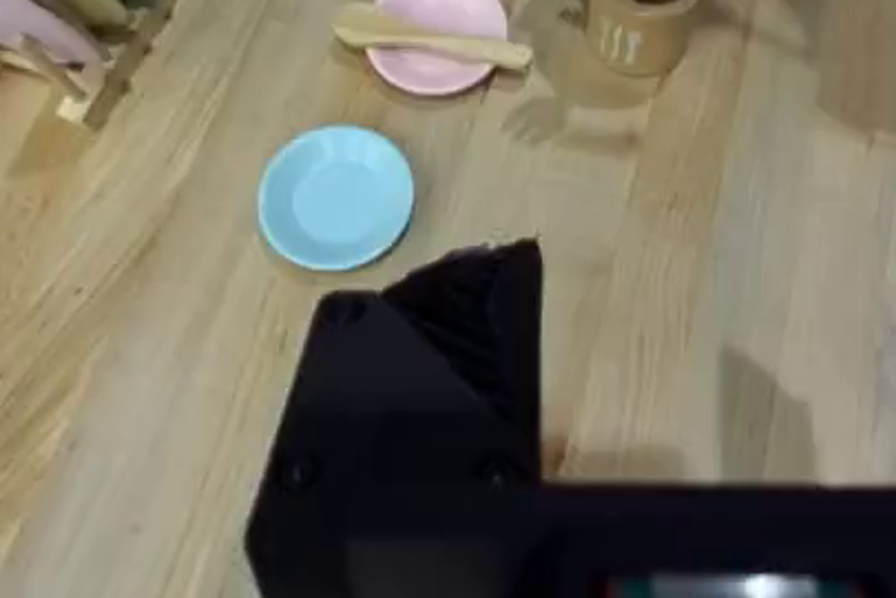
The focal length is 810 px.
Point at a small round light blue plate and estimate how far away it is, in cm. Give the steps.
Position in the image: (337, 182)
Opposite edges: (259, 198), (412, 198)
Size in pixels = 412 − 259 = 153 px
True size ≈ 7.7 cm
Distance from the camera = focal length × true size / size in pixels = 810 × 7.7 / 153 = 40.8 cm
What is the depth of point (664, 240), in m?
0.41
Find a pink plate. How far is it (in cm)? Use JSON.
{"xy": [445, 1], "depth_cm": 45.6}
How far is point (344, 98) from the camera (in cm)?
44.2
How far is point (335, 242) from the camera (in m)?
0.41
